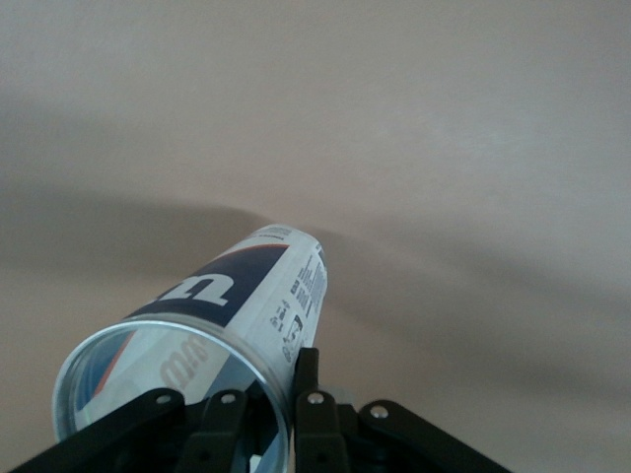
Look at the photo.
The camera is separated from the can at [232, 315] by 13.3 cm.
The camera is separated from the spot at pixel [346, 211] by 37.3 cm.
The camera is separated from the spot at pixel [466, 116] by 36.1 cm.
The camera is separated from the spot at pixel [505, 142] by 37.1 cm.
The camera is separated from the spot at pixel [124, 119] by 32.9 cm.
